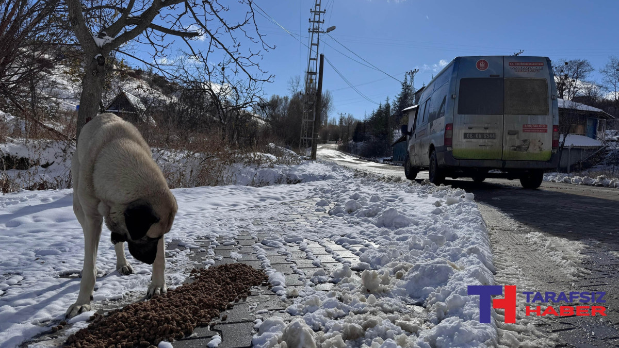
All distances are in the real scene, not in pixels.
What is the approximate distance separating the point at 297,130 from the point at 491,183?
43577 millimetres

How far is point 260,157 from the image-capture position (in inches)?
595

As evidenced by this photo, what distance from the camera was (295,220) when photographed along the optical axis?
6176 mm

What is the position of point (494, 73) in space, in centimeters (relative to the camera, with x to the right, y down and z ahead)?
(474, -258, 915)

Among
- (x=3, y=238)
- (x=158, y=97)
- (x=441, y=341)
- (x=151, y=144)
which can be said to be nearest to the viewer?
(x=441, y=341)

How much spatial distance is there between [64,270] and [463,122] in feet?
28.7

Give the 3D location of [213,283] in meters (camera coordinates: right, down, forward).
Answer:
(-0.85, 0.98, 3.19)

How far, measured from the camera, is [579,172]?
26.8m

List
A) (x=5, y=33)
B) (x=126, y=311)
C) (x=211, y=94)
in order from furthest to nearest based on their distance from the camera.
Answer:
(x=211, y=94)
(x=5, y=33)
(x=126, y=311)

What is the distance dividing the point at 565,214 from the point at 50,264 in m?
7.19

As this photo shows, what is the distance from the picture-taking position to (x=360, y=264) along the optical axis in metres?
3.62

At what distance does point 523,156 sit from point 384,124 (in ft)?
234

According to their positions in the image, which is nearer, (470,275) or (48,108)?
(470,275)

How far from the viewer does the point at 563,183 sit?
12953 mm

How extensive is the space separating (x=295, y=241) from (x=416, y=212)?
2.15m

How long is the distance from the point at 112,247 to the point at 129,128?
1708 millimetres

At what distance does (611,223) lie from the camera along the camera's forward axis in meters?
4.99

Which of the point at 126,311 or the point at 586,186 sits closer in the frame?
the point at 126,311

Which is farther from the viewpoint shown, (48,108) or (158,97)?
(158,97)

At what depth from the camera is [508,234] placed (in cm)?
465

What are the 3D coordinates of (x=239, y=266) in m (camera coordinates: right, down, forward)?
(-0.72, 0.94, 3.64)

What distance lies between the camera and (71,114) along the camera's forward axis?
15891mm

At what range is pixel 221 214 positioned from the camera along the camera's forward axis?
6602 millimetres
